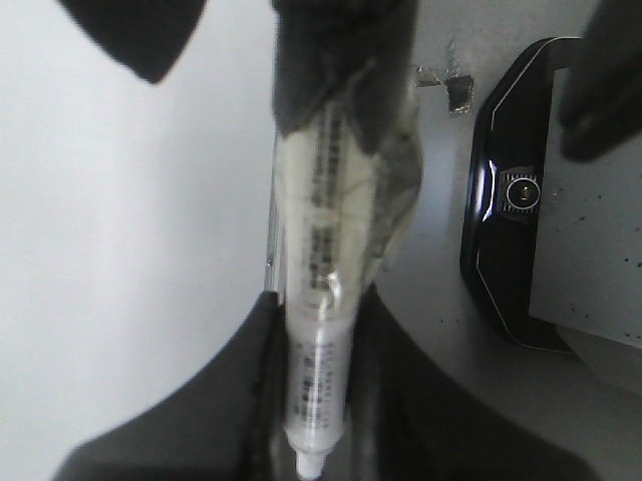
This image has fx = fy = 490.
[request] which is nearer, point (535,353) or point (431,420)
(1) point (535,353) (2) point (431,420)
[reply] (2)
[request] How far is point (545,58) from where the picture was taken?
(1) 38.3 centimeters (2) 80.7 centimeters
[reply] (2)
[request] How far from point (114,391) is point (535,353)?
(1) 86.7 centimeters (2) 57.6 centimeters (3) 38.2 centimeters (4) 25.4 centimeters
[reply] (1)
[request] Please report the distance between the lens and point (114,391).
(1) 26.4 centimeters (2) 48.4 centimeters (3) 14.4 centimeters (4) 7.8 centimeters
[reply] (1)
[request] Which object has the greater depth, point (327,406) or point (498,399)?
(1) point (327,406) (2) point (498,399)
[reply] (2)
